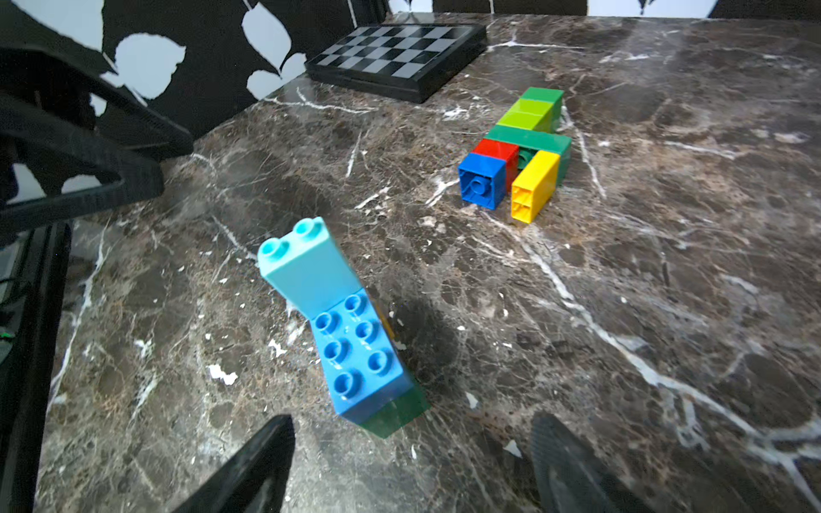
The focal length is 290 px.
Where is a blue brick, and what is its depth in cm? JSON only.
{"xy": [303, 264], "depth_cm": 12.3}
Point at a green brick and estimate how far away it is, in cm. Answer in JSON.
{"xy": [409, 407], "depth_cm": 14.8}
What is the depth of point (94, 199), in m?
0.13
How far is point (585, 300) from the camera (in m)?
0.18
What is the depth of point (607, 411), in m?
0.14
